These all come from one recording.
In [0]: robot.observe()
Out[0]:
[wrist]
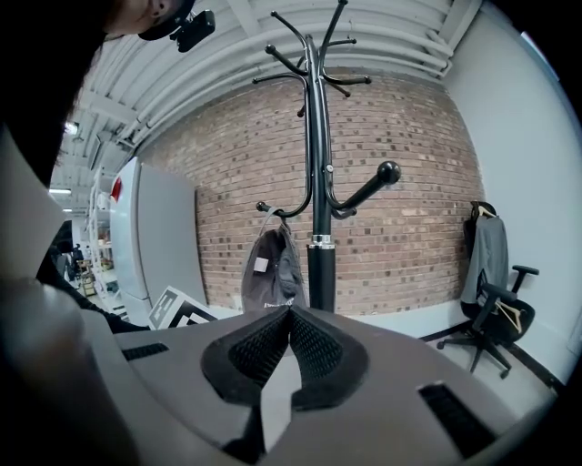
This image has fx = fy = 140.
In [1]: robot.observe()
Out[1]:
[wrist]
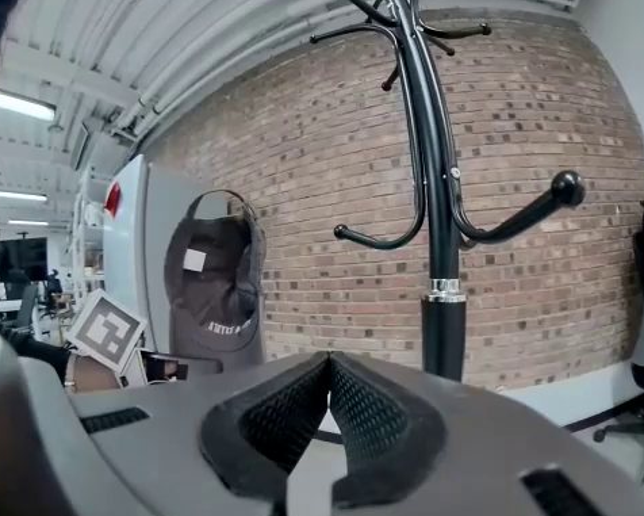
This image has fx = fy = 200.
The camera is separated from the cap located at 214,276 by 306 millimeters.
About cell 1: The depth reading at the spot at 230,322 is 315 millimeters.
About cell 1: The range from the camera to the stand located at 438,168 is 188 millimeters.
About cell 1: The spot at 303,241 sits 1010 millimeters from the camera.
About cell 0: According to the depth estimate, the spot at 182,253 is 878 millimeters from the camera.
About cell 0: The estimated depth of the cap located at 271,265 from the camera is 309 millimeters.
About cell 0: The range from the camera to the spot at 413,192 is 737 millimeters.
